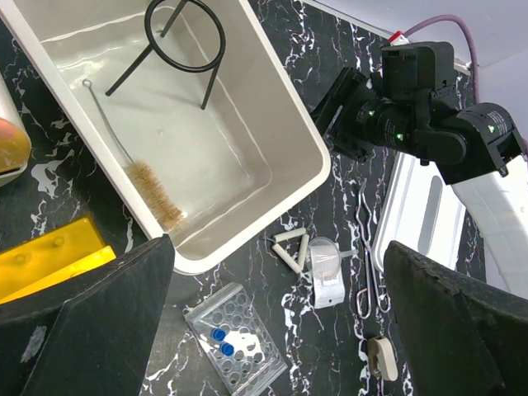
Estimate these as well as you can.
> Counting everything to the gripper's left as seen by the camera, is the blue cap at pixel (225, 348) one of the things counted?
yes
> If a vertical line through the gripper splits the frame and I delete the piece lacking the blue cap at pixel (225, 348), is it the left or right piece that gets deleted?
right
